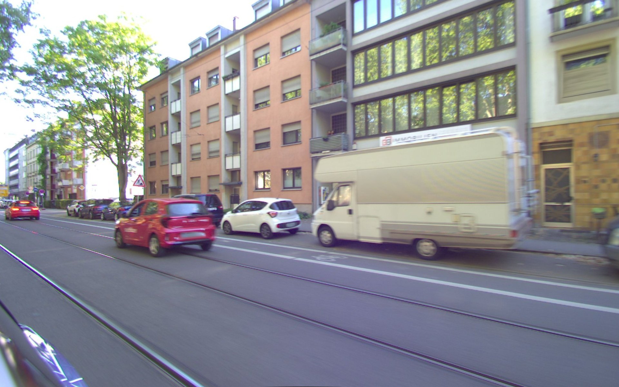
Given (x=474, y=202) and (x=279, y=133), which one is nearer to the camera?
(x=474, y=202)

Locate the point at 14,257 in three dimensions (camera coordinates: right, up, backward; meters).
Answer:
(-7.86, -1.71, -8.72)

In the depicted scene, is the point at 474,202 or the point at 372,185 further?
the point at 372,185

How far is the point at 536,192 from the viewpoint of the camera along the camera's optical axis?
7.22 meters

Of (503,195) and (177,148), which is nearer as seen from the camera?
(503,195)

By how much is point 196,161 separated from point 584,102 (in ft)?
85.7

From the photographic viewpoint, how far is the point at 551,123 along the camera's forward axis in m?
12.0

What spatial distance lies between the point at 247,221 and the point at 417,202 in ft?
22.7

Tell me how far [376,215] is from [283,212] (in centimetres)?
440

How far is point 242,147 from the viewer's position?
2366cm

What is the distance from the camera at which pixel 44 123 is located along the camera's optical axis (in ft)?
107

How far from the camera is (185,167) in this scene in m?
29.5

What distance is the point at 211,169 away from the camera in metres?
26.7

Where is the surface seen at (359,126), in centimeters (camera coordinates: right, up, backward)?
(305, 353, -1779)

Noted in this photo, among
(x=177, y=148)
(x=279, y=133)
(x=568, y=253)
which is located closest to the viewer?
(x=568, y=253)

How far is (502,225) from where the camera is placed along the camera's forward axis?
21.9 feet

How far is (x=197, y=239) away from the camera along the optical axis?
7.77 meters

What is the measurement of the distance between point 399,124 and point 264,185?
10.4 meters

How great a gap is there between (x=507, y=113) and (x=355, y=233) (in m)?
9.11

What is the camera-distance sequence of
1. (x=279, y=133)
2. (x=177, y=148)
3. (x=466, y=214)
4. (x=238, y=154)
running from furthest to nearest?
1. (x=177, y=148)
2. (x=238, y=154)
3. (x=279, y=133)
4. (x=466, y=214)

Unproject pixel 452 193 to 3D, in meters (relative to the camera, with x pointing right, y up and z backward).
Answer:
(3.38, -0.01, -7.35)

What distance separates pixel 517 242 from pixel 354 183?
4.13 m

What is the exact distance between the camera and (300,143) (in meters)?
20.3
